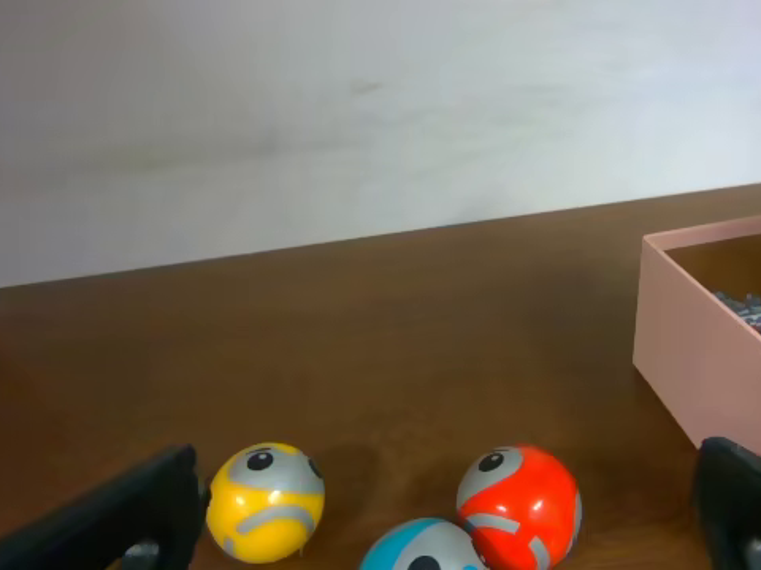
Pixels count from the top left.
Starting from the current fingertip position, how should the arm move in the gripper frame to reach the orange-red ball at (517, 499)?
0.03 metres right, 0.11 metres down and 0.09 metres forward to reach the orange-red ball at (517, 499).
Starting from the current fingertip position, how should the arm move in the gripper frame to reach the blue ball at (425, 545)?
0.01 metres left, 0.11 metres down and 0.07 metres forward to reach the blue ball at (425, 545).
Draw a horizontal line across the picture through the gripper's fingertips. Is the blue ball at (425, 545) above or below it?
In the picture, the blue ball at (425, 545) is below the gripper's fingertips.
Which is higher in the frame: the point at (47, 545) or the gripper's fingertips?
In the frame, the gripper's fingertips appear higher than the point at (47, 545).
